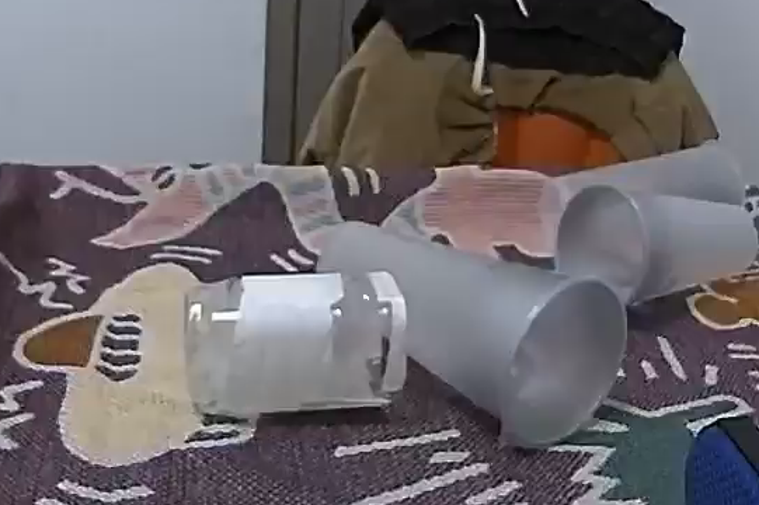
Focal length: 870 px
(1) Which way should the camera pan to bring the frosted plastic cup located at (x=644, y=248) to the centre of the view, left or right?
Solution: right
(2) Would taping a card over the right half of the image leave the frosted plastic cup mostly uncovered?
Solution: no
